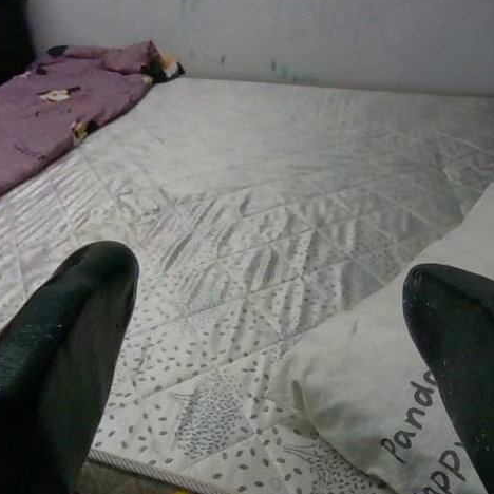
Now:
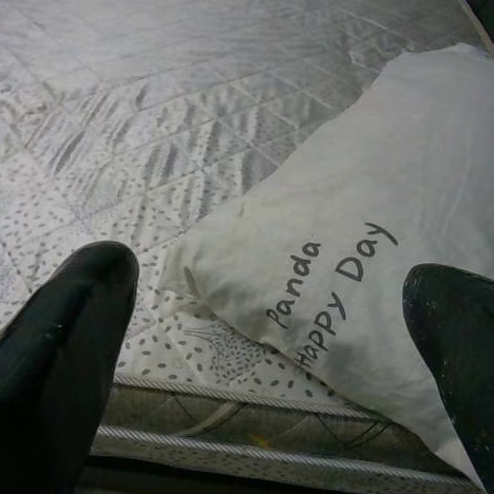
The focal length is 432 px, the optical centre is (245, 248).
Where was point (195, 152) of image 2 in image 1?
[295, 260]
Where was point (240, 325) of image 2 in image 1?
[347, 450]
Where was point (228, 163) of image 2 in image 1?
[327, 272]
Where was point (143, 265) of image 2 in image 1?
[242, 370]
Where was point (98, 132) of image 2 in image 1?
[205, 235]
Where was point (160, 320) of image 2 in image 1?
[259, 431]
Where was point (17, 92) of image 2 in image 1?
[137, 195]
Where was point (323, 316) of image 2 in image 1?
[449, 455]
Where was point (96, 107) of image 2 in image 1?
[204, 211]
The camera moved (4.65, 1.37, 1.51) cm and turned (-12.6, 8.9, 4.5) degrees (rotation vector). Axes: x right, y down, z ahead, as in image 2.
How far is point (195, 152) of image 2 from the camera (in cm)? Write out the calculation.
Same point in image 1: (295, 260)
Lens distortion: small
Without the rotation = (295, 260) rotated by (12.6, -8.9, -4.5) degrees = (225, 163)
Shift in x = 225 - 195 = 30 px
Pixels from centre = 225 - 245 = -20 px
Depth = (focal length × move right - pixels from centre × move ahead) / shift = (432 × 4.65 - (-20) × 1.51) / 30 = (2008.8 - (-30.2)) / 30 = 2039 / 30 = 68.0 cm
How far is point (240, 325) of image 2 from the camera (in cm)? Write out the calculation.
Same point in image 1: (347, 450)
Lens distortion: small
Without the rotation = (347, 450) rotated by (12.6, -8.9, -4.5) degrees = (284, 335)
Shift in x = 284 - 240 = 44 px
Pixels from centre = 284 - 245 = 39 px
Depth = (focal length × move right - pixels from centre × move ahead) / shift = (432 × 4.65 - 39 × 1.51) / 44 = (2008.8 - 58.89) / 44 = 1949.91 / 44 = 44.3 cm
